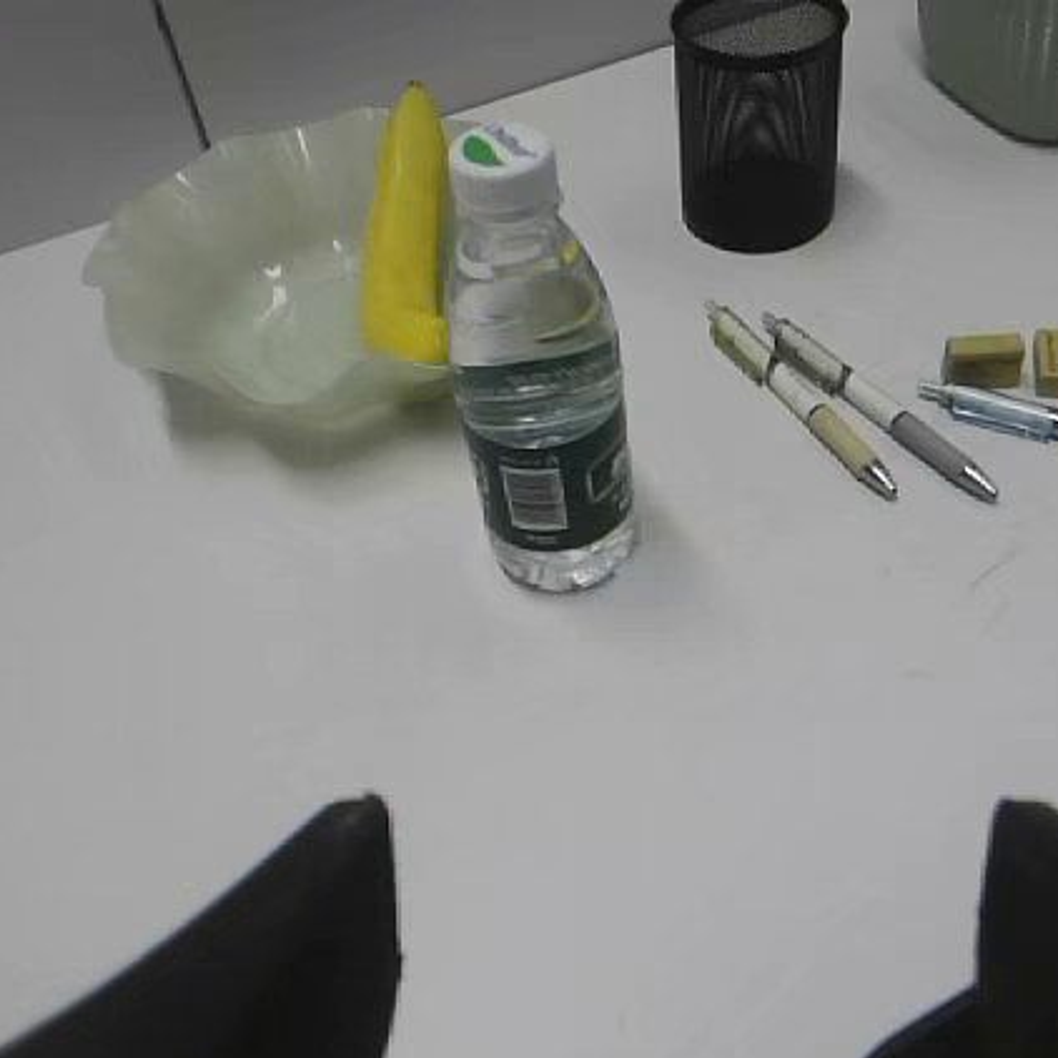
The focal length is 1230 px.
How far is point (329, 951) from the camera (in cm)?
9.9
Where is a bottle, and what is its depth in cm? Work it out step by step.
Position in the image: (535, 352)
Opposite edges: (455, 365), (618, 348)
Size in the image = √((618 - 455)² + (365 - 348)²) = 164 px
Physical size ≈ 5.4 cm
Distance = focal length × physical size / size in the image = 1230 × 5.4 / 164 = 40.5 cm
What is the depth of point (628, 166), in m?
0.681
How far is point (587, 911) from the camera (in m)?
0.383
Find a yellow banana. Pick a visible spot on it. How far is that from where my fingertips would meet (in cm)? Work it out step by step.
Where the fingertips would meet: pixel (682, 920), depth ≈ 12.0 cm
Yellow banana: pixel (407, 327), depth ≈ 52.1 cm
Forward = object depth - fingertip depth = 52.1 - 12.0 = 40.1 cm
Right of the fingertips ≈ -10.7 cm
Down from the fingertips ≈ -13.2 cm
Distance = √(forward² + right² + down²) = √(40.1² + (-10.7)² + (-13.2)²) = 43.6 cm
